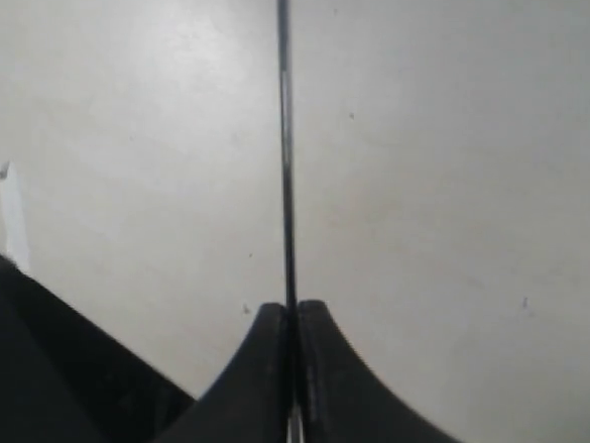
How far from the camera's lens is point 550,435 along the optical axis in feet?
0.52

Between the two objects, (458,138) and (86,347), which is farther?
(86,347)

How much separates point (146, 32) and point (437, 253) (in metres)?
0.17

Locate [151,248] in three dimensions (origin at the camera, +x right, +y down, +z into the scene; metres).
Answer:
(-0.069, 0.013, 0.240)

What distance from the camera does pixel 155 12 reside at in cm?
23.3

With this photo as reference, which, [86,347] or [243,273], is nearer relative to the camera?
[243,273]

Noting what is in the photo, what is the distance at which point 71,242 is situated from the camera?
10.64 inches

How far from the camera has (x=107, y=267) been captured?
0.26m

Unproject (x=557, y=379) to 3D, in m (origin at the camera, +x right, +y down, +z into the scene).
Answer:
(0.080, 0.048, 0.155)

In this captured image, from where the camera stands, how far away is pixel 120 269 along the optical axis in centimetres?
25.1

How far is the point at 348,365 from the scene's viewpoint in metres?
0.09

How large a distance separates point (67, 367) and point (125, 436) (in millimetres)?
51

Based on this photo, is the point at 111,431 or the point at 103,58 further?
the point at 111,431

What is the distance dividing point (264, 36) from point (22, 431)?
0.27 m

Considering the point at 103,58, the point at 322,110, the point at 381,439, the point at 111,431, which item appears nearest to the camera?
the point at 381,439

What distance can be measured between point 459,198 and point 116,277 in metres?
0.17

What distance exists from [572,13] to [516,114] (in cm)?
3.2

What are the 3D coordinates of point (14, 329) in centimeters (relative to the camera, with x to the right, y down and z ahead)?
(-16.1, 6.2, 28.7)

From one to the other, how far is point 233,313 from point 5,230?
174 mm

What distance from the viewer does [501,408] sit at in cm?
16.4

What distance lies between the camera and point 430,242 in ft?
0.57

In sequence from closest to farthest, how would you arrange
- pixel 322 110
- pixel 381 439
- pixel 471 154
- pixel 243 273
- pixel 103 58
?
1. pixel 381 439
2. pixel 471 154
3. pixel 322 110
4. pixel 243 273
5. pixel 103 58

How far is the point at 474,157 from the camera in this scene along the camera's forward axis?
164 millimetres
